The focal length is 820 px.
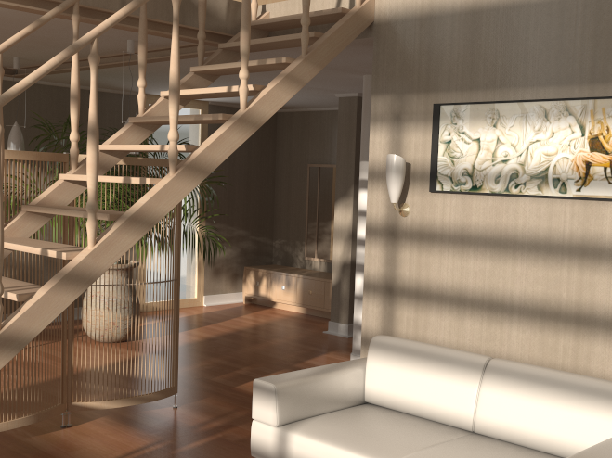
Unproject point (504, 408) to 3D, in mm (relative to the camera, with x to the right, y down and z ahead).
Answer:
(905, 819, 3684)

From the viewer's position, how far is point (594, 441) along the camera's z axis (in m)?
3.36

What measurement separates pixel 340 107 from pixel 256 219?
259 cm

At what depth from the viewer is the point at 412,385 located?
4067 millimetres

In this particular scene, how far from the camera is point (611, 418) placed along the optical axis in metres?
3.33

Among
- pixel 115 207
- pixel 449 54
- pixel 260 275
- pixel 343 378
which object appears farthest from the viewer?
pixel 260 275

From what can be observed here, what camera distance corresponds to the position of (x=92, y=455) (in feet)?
14.9

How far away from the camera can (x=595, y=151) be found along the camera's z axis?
3.86 m

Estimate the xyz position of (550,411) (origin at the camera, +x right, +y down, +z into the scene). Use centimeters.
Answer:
(107, 80, 353)

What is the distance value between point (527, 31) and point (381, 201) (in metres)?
1.29

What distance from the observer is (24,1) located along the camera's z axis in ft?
15.0

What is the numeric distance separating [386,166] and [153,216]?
1402 mm

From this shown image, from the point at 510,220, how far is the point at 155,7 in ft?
8.22

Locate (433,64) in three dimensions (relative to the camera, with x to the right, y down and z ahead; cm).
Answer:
(71, -91, 456)

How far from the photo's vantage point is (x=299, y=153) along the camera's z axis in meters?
10.2

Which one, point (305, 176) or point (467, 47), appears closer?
point (467, 47)

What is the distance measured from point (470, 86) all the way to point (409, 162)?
0.57 m

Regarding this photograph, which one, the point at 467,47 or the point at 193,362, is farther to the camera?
the point at 193,362

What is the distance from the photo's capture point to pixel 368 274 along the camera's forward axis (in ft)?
16.2

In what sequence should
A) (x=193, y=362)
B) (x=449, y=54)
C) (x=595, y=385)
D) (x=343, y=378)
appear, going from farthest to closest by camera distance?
(x=193, y=362) > (x=449, y=54) > (x=343, y=378) > (x=595, y=385)

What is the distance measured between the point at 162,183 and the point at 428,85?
5.27ft

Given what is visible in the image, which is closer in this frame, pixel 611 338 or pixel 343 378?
pixel 611 338

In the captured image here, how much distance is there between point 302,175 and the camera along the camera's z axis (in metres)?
10.1
